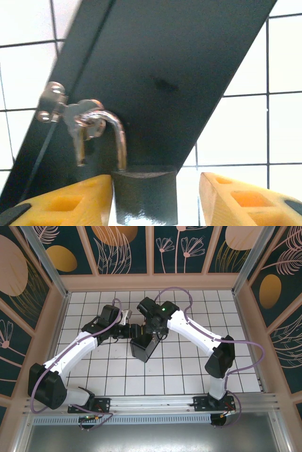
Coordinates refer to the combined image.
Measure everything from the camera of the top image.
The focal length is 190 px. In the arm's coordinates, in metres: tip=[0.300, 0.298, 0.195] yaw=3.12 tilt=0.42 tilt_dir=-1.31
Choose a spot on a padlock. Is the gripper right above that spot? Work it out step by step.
Padlock: pixel (146, 195)
Spot straight below the gripper: (154, 183)
Gap right in the image ≈ -0.002 m
Gap up in the image ≈ 0.001 m
Image right, in the arm's axes = (cos(yaw), sin(yaw)) = (cos(3.12), sin(3.12)) = (-1.000, 0.022)
Image up, in the arm's axes = (-sin(yaw), cos(yaw)) = (-0.022, -1.000)
Move = gap right * image right + gap up * image up = -0.002 * (-1.000, 0.022) + 0.001 * (-0.022, -1.000) = (0.002, -0.001) m
New position = tip + move = (0.300, 0.298) + (0.002, -0.001) = (0.302, 0.297) m
Distance to move = sqrt(0.002^2 + (-0.001)^2) = 0.002 m
Lined up (within 0.02 m)? 0.002 < 0.02, so yes
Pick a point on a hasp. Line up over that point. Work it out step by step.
Hasp: pixel (57, 105)
Spot straight below the gripper: (154, 183)
Gap right in the image ≈ -0.052 m
Gap up in the image ≈ 0.041 m
Image right, in the arm's axes = (cos(yaw), sin(yaw)) = (cos(3.12), sin(3.12)) = (-1.000, 0.022)
Image up, in the arm's axes = (-sin(yaw), cos(yaw)) = (-0.022, -1.000)
Move = gap right * image right + gap up * image up = -0.052 * (-1.000, 0.022) + 0.041 * (-0.022, -1.000) = (0.051, -0.042) m
New position = tip + move = (0.300, 0.298) + (0.051, -0.042) = (0.351, 0.256) m
Distance to move = sqrt(0.051^2 + (-0.042)^2) = 0.066 m
Lined up before moving (within 0.02 m)? 0.066 >= 0.02, so no
